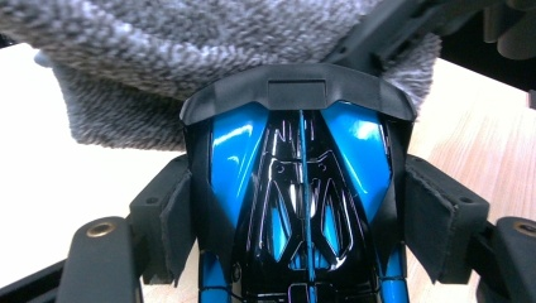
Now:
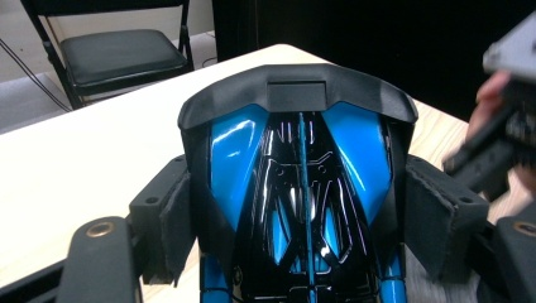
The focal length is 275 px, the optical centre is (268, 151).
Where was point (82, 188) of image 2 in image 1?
[1, 134]
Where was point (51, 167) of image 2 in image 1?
out of view
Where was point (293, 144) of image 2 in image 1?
moved
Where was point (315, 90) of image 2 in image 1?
moved
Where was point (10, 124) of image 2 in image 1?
out of view
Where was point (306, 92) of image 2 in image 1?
moved
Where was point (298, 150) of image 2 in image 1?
moved
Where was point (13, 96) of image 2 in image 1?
out of view
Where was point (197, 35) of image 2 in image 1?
out of view
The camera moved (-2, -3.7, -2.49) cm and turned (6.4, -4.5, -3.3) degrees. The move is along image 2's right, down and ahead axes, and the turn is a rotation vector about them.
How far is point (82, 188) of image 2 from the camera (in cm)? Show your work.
Match in image 1: (1, 134)
Lens distortion: small
With the camera's turn undone = (1, 134) rotated by (-6.4, 4.5, 3.3) degrees = (41, 151)
Disparity in x = 41 - 82 = -41 px
Pixels from centre = 41 - 268 = -227 px
Depth = (focal length * move right - pixels from centre * move ahead) / disparity = (275 * (-2) - (-227) * (-2.49)) / (-41) = (-550 - 565.23) / (-41) = -1115.23 / (-41) = 27.2 cm
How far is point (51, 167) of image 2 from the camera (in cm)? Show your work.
Match in image 1: out of view, so can't triangulate
Depth: about 28.7 cm
